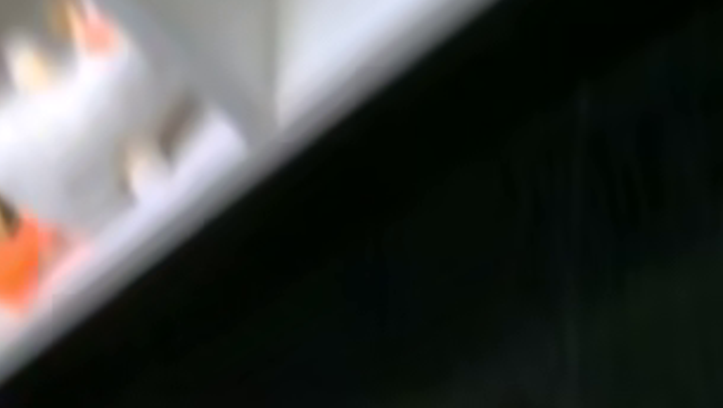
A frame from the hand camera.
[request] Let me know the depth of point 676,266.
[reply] 25.7 centimeters
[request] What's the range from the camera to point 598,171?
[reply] 30.2 centimeters
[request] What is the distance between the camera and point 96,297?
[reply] 34.0 centimeters
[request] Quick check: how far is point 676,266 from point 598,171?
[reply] 5.6 centimeters
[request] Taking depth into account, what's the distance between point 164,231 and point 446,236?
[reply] 11.7 centimeters
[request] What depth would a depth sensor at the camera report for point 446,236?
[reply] 33.3 centimeters
